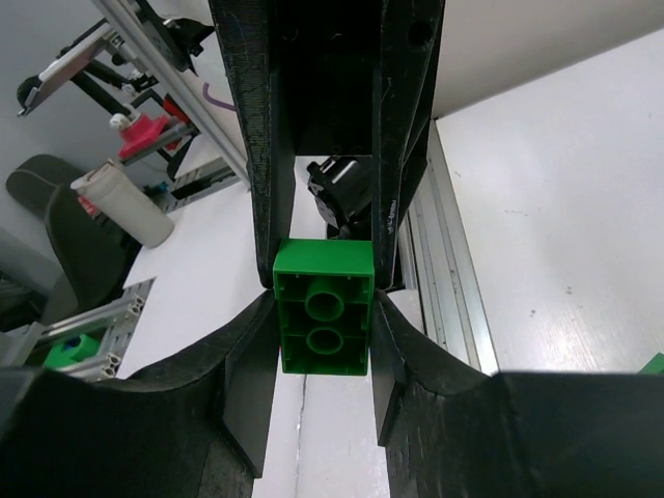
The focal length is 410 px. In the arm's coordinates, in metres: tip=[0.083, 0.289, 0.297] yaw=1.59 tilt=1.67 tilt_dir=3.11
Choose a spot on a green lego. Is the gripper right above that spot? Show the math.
Green lego: pixel (324, 277)
Where the gripper would land: (325, 298)
Gap right in the image ≈ 0.007 m
Gap up in the image ≈ -0.004 m
Image right, in the arm's axes = (cos(yaw), sin(yaw)) = (cos(1.59), sin(1.59)) = (-0.019, 1.000)
Image up, in the arm's axes = (-sin(yaw), cos(yaw)) = (-1.000, -0.019)
Move = gap right × image right + gap up × image up = 0.007 × (-0.019, 1.000) + (-0.004) × (-1.000, -0.019) = (0.004, 0.007) m
Goal = tip + move = (0.083, 0.289) + (0.004, 0.007) = (0.087, 0.296) m
Length of the move = √(0.004² + 0.007²) = 0.008 m
Lined up (within 0.02 m)? 0.008 < 0.02, so yes
